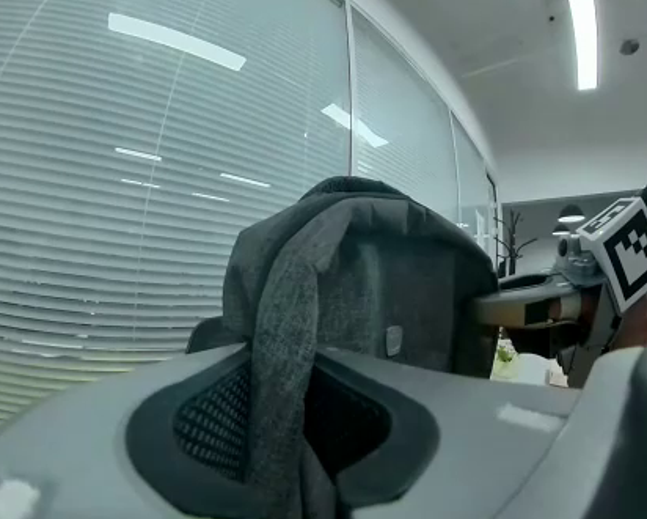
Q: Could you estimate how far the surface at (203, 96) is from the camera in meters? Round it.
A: Its depth is about 0.40 m.
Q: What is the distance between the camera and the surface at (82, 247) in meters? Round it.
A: 0.27 m.
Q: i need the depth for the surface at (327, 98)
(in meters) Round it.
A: About 0.65 m from the camera.
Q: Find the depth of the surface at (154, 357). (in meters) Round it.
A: Its depth is about 0.37 m.
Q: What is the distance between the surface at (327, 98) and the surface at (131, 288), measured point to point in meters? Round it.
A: My estimate is 0.74 m.
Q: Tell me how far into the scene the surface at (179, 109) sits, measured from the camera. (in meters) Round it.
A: Estimated at 0.37 m.
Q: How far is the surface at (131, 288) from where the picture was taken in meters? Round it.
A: 0.34 m from the camera.
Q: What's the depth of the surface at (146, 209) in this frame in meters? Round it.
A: Estimated at 0.35 m.
